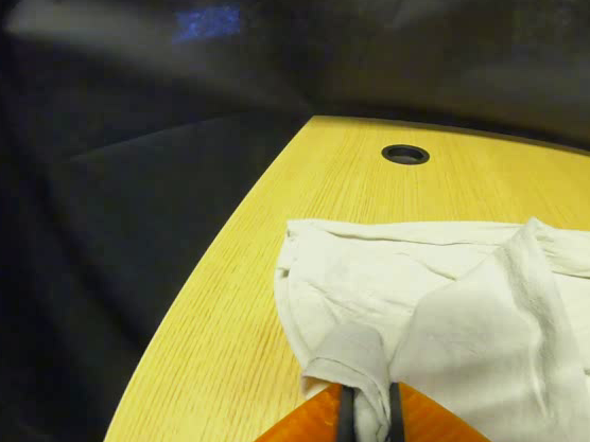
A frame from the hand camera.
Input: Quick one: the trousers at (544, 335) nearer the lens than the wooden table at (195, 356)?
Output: yes
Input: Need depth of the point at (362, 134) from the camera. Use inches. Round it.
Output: 16 in
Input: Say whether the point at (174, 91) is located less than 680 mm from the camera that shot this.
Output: yes
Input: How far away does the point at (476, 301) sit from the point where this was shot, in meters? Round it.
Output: 0.16 m
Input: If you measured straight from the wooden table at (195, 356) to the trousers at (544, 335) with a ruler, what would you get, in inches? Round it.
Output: 7 in
